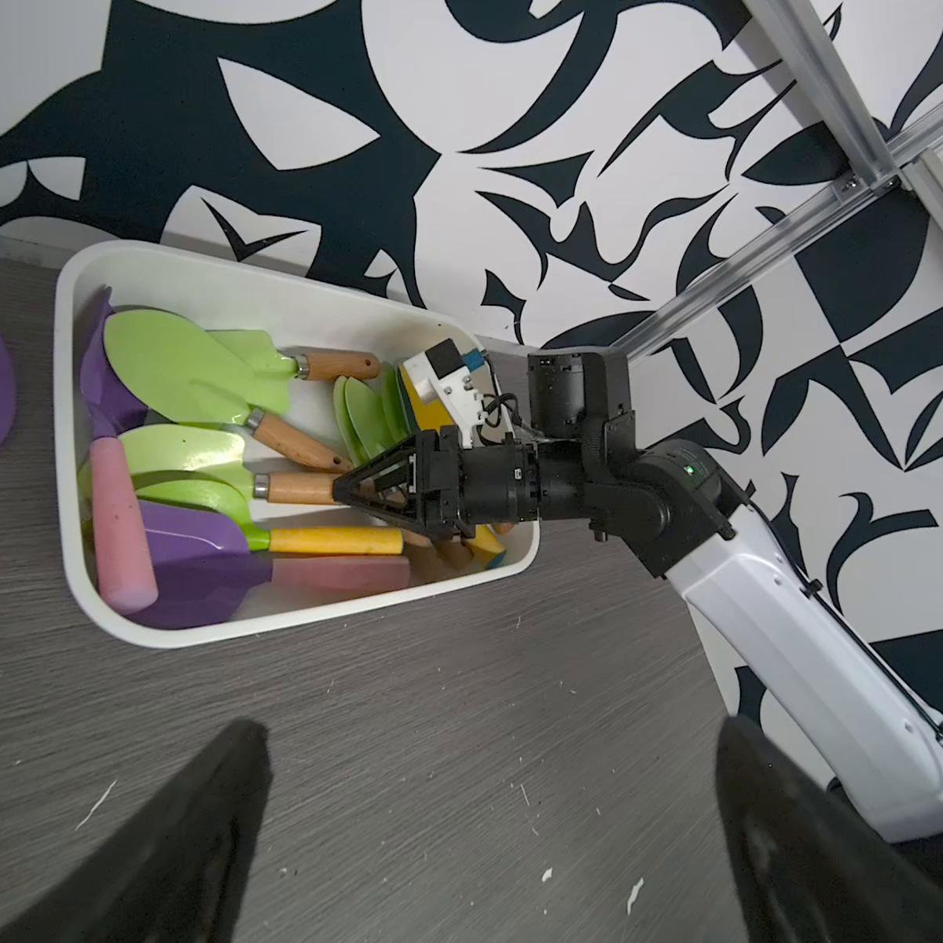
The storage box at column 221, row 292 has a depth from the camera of 0.40 m.
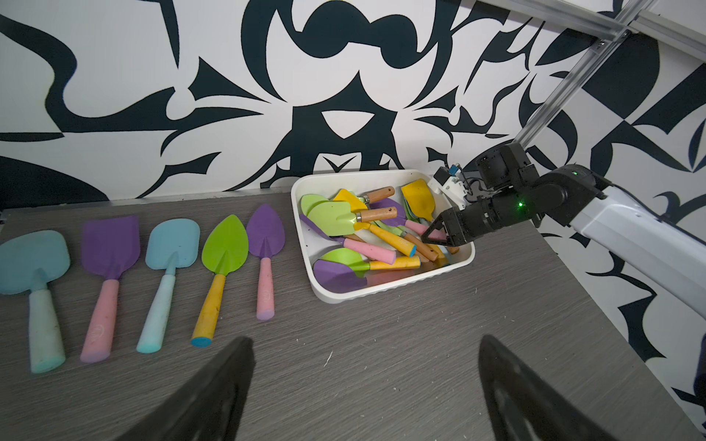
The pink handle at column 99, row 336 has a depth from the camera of 0.31 m.
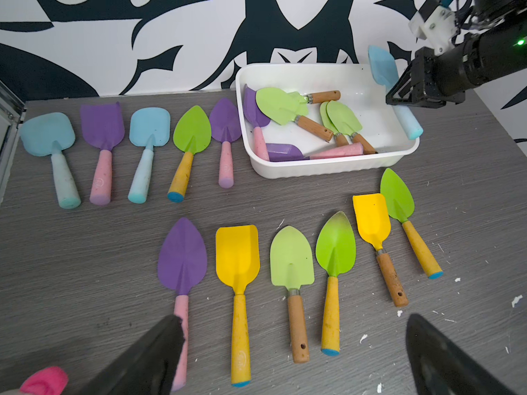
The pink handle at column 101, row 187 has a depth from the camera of 0.37 m.
